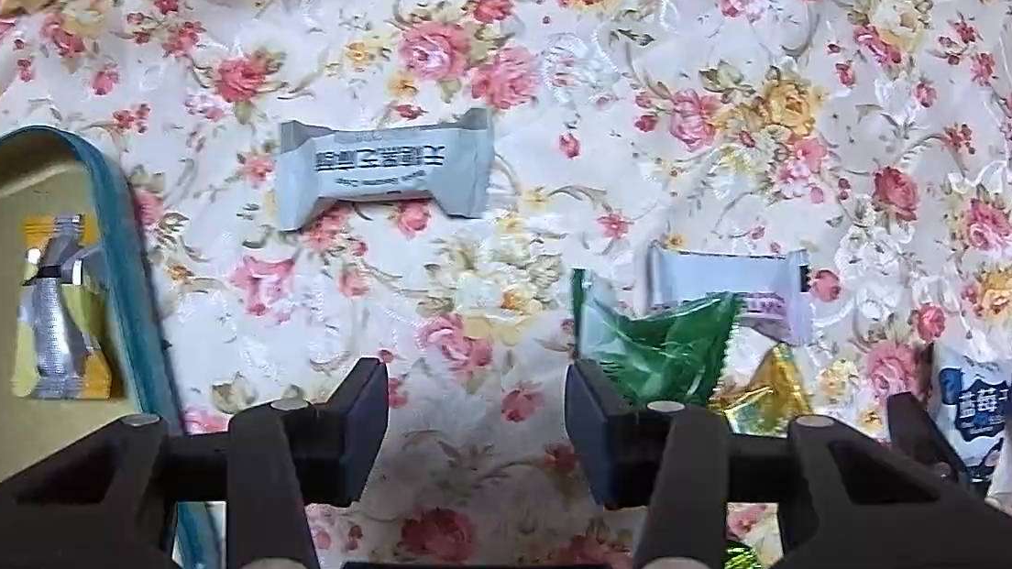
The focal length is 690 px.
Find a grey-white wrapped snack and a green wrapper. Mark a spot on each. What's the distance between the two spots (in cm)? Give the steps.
Grey-white wrapped snack: at (385, 178), depth ~ 22.8 cm
Green wrapper: at (655, 343), depth ~ 20.6 cm
Difference in the image plane ~ 10.1 cm
Depth difference = 22.8 - 20.6 = 2.2 cm
Straight-line distance = sqrt(difference in the image plane**2 + depth difference**2) = sqrt(10.1**2 + 2.2**2) = 10.3 cm
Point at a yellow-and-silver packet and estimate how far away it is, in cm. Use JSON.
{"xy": [60, 324], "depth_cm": 21.8}
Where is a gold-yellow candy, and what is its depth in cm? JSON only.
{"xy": [765, 398], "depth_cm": 21.7}
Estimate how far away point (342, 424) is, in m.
0.104
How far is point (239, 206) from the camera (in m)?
0.247
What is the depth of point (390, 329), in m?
0.235
